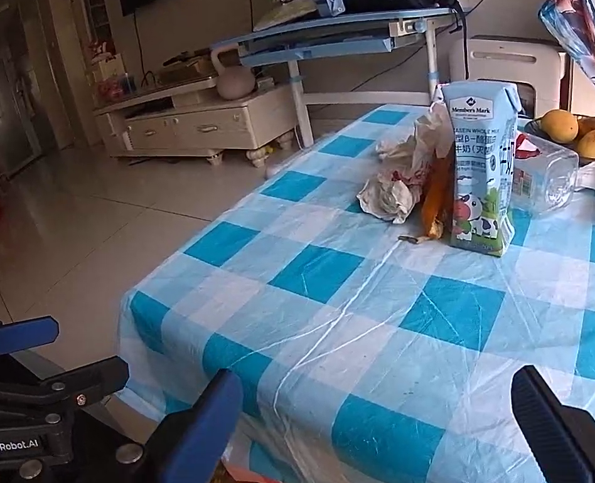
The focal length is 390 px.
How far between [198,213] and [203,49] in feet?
2.808

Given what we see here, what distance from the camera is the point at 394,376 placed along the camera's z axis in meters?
0.197

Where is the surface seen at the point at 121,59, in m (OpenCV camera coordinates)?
(-1.431, -1.401, 2.552)

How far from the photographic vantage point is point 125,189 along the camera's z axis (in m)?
2.015

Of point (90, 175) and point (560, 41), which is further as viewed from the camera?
point (90, 175)

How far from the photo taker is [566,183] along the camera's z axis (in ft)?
0.889

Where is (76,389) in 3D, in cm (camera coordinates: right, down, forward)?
(-10.7, 6.5, 15.0)

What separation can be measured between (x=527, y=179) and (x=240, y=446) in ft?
1.108

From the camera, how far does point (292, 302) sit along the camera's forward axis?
10.59 inches

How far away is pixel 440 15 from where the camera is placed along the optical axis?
926mm

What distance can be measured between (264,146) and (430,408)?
5.190 ft

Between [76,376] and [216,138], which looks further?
[216,138]

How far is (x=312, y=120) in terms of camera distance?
1.780 metres

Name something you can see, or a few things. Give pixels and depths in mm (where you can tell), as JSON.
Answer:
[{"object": "milk carton", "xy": [480, 165], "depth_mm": 226}, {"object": "fruit bowl", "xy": [584, 136], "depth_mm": 343}, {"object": "table", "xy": [438, 327], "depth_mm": 217}, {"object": "clear bottle", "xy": [548, 175]}, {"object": "peel", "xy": [435, 204], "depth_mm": 281}]

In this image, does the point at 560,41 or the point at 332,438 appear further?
the point at 560,41

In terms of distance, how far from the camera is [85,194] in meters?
2.211

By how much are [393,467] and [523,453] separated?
0.213ft

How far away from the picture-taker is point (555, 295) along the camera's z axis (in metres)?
0.209
